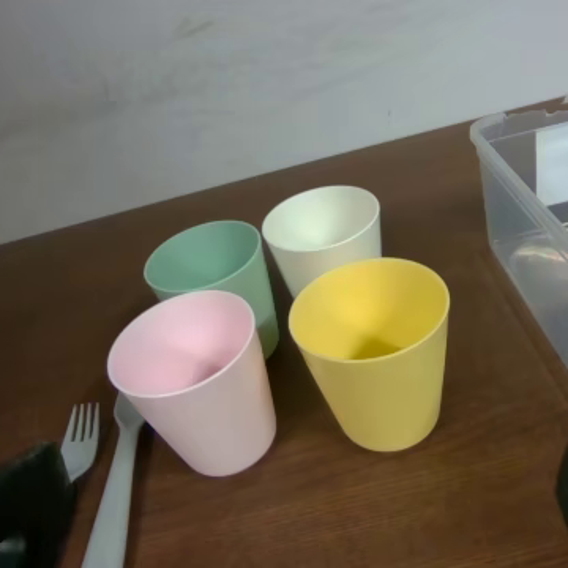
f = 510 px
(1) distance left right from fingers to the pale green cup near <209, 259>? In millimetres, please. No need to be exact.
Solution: left by 80mm
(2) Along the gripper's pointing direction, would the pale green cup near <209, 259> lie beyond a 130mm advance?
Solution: yep
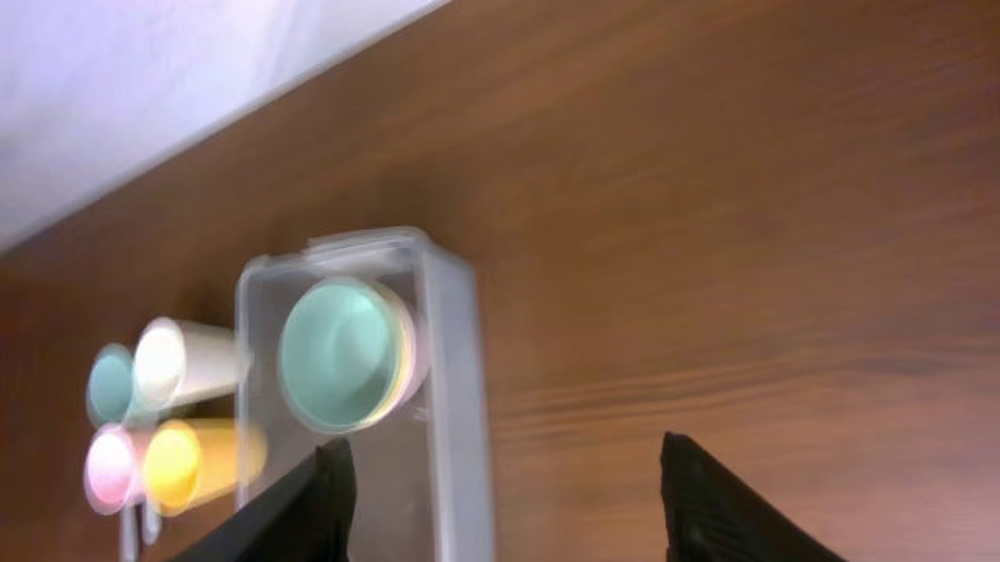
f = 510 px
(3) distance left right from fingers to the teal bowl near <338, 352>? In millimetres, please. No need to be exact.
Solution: left by 145mm
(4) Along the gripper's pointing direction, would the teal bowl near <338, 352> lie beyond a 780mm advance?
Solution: nope
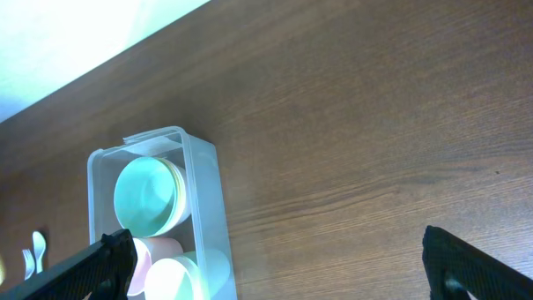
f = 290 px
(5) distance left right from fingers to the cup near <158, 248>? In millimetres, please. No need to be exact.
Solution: left by 163mm
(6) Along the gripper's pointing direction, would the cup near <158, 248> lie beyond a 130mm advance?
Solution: yep
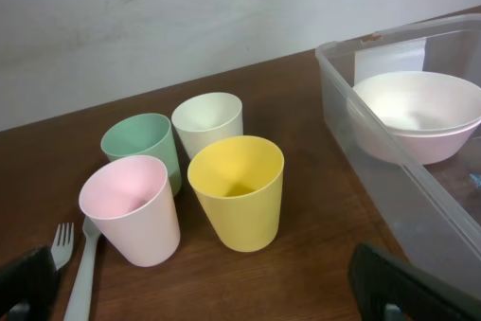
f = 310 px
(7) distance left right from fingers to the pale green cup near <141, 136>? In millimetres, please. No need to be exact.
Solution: left by 78mm
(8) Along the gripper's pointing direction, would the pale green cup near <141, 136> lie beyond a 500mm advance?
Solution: nope
